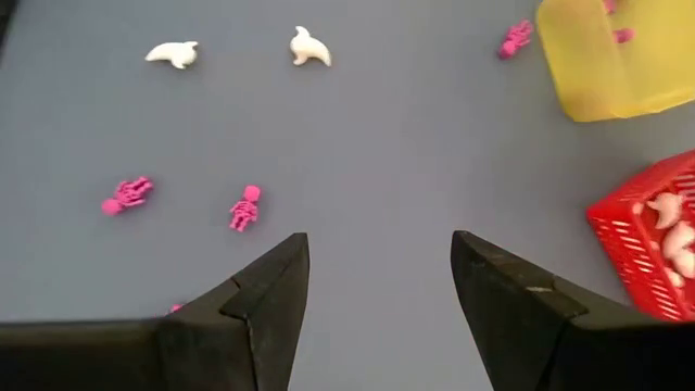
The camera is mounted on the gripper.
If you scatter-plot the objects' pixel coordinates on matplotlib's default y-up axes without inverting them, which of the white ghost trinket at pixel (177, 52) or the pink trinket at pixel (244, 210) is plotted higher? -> the pink trinket
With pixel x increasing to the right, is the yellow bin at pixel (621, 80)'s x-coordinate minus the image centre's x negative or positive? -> positive
